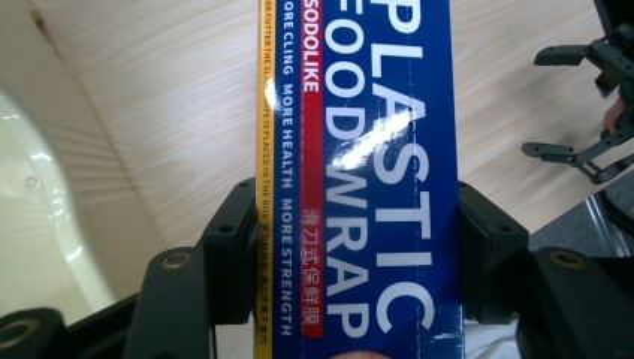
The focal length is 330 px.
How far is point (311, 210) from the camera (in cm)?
8.4
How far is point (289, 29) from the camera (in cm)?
8.9
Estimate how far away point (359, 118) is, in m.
0.087
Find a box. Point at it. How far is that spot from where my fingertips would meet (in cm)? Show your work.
Where the fingertips would meet: at (344, 201), depth ≈ 11.4 cm
Box: at (358, 199), depth ≈ 8.5 cm
Ahead = object depth − fingertip depth = 8.5 − 11.4 = -2.9 cm
Right of the fingertips ≈ 0.1 cm
Down from the fingertips ≈ -0.2 cm
Total distance = √(ahead² + right² + down²) = √((-2.9)² + 0.1² + (-0.2)²) = 2.9 cm
